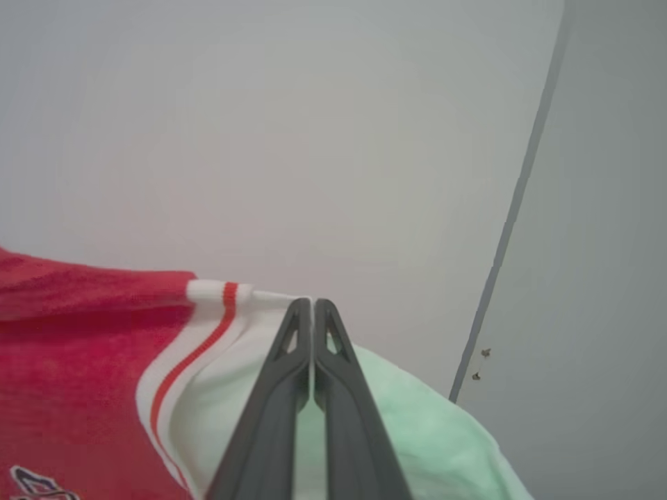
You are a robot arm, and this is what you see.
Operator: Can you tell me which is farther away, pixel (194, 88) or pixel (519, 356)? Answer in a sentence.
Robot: The farther one is pixel (519, 356).
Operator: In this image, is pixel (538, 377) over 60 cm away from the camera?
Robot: no
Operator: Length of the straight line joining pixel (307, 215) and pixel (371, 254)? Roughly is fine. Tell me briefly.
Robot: Somewhere around 8 cm.
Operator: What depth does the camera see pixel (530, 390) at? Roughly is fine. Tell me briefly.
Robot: Maybe 43 cm.
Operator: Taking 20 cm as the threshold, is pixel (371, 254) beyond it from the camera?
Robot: yes
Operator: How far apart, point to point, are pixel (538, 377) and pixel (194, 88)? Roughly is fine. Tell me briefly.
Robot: Straight line: 50 cm.
